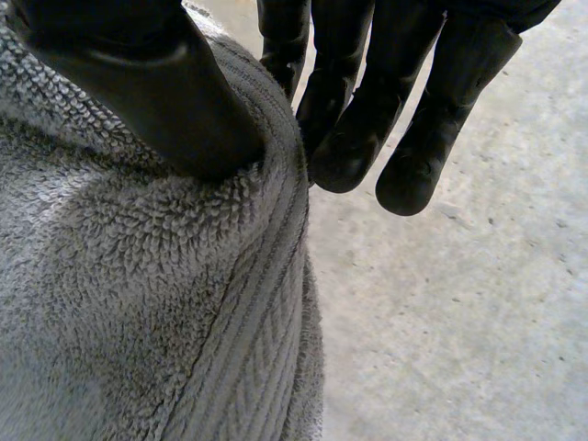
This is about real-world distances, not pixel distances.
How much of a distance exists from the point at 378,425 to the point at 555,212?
48.1 cm

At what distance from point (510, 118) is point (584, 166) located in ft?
0.47

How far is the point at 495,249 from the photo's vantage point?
62.7 centimetres

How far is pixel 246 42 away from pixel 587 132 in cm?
67.0

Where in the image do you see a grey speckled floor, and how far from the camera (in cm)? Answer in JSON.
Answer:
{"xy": [478, 312], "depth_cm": 62.3}

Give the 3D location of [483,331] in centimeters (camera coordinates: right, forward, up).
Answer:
(33.2, 61.8, -19.6)

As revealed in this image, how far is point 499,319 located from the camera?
614 millimetres

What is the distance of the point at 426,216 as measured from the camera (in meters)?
0.66

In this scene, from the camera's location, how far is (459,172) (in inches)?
25.78

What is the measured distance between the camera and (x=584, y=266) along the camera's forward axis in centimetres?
59.1

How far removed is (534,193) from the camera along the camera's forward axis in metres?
0.62

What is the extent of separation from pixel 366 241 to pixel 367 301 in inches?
4.41

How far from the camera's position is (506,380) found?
60.1 centimetres

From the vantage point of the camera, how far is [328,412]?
26.11 inches

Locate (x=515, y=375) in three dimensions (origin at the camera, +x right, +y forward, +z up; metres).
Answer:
(0.376, 0.599, -0.264)
